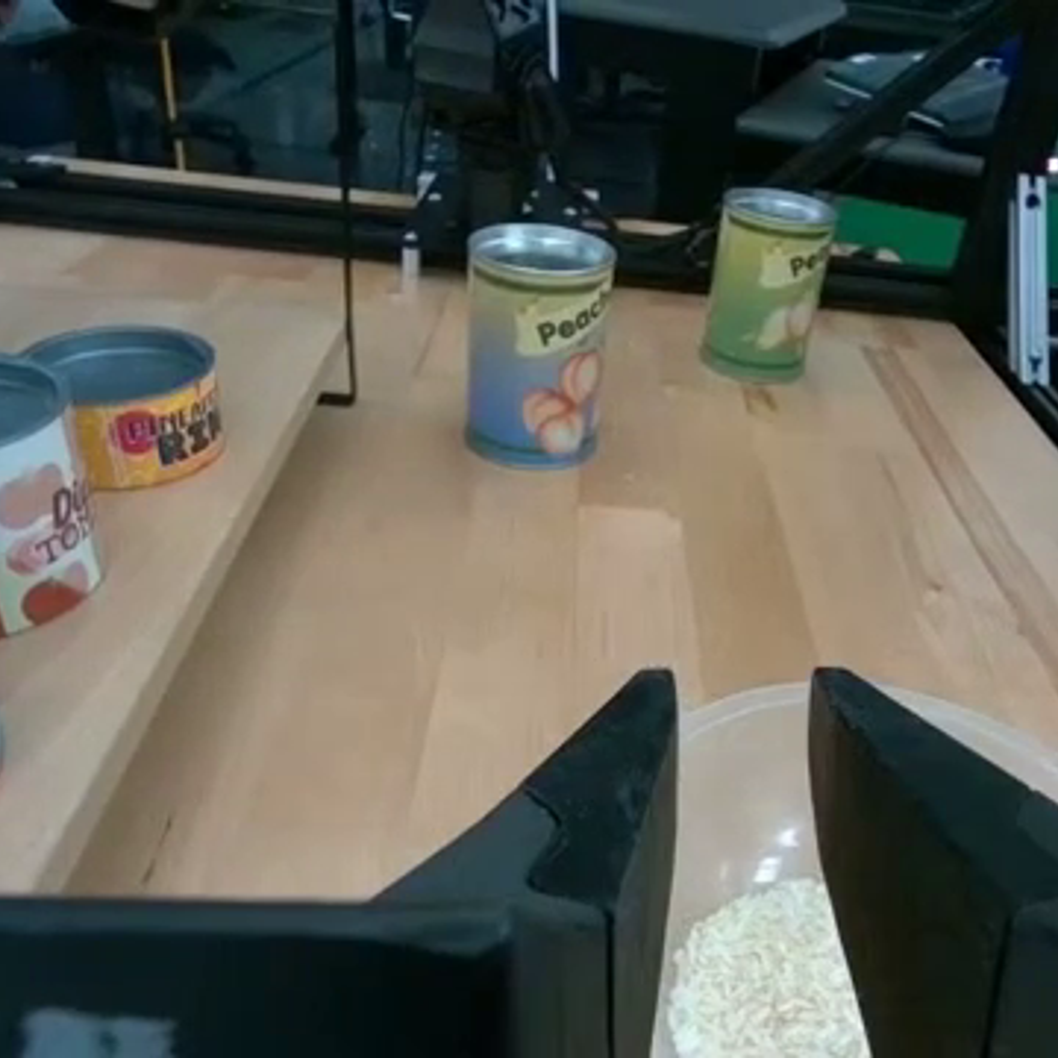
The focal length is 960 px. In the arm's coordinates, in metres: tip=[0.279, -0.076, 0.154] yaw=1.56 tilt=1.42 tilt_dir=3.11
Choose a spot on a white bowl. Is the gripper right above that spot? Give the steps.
White bowl: pixel (747, 833)
Spot straight below the gripper: below the picture
Gap right in the picture ≈ 0.039 m
Gap up in the picture ≈ 0.113 m
Picture right, in the arm's axes = (cos(yaw), sin(yaw)) = (cos(1.56), sin(1.56)) = (0.011, 1.000)
Picture up, in the arm's axes = (-sin(yaw), cos(yaw)) = (-1.000, 0.011)
Move = gap right * picture right + gap up * picture up = 0.039 * (0.011, 1.000) + 0.113 * (-1.000, 0.011) = (-0.113, 0.040) m
New position = tip + move = (0.279, -0.076) + (-0.113, 0.040) = (0.166, -0.036) m
Length of the move = sqrt((-0.113)^2 + 0.040^2) = 0.120 m
Lined up (within 0.02 m)? 0.120 >= 0.02, so no
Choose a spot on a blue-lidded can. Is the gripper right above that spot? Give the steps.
Blue-lidded can: pixel (539, 263)
Spot straight below the gripper: below the picture
Gap right in the picture ≈ -0.058 m
Gap up in the picture ≈ 0.365 m
Picture right, in the arm's axes = (cos(yaw), sin(yaw)) = (cos(1.56), sin(1.56)) = (0.011, 1.000)
Picture up, in the arm's axes = (-sin(yaw), cos(yaw)) = (-1.000, 0.011)
Move = gap right * picture right + gap up * picture up = -0.058 * (0.011, 1.000) + 0.365 * (-1.000, 0.011) = (-0.366, -0.054) m
New position = tip + move = (0.279, -0.076) + (-0.366, -0.054) = (-0.087, -0.130) m
Length of the move = sqrt((-0.366)^2 + (-0.054)^2) = 0.370 m
Lined up (within 0.02 m)? 0.370 >= 0.02, so no
